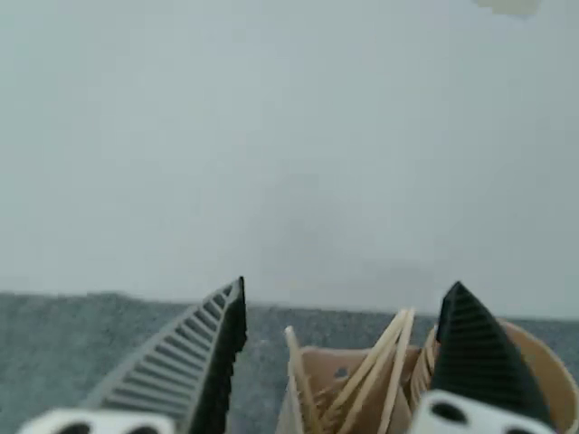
Estimate the extra distance from the camera to the spot at (324, 216) compared with the pale wall at pixel (289, 136).
A: 294 mm B: 139 mm C: 65 mm
Answer: C
Estimate the distance between the camera and the spot at (412, 244).
A: 793 mm B: 234 mm C: 431 mm D: 127 mm
Answer: C
dist the spot at (249, 42) to the pale wall at pixel (289, 136)?
A: 153 mm B: 287 mm C: 81 mm D: 539 mm
Answer: C
Compute the depth of the spot at (249, 42) in camera coordinates.
A: 142 mm B: 560 mm C: 1113 mm D: 282 mm
Answer: D
